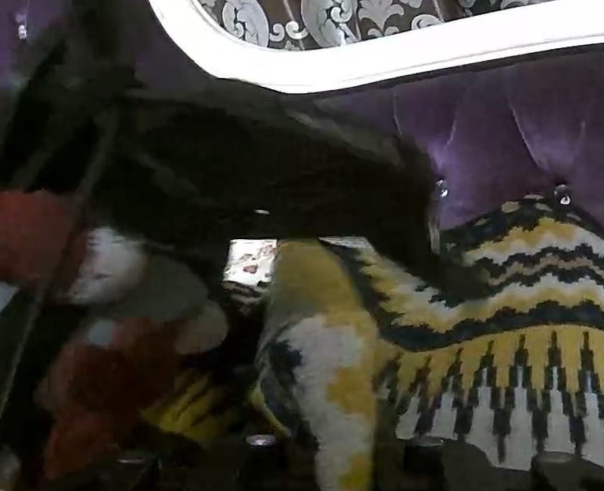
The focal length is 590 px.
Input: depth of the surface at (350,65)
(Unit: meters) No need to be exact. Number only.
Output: 0.49
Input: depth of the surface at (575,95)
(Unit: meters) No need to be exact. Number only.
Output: 0.35
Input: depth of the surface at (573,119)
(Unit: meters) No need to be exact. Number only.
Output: 0.35
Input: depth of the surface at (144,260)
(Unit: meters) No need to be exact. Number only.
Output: 0.16
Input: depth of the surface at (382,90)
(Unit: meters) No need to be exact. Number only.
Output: 0.47
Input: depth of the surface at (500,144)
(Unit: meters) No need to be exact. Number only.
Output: 0.39
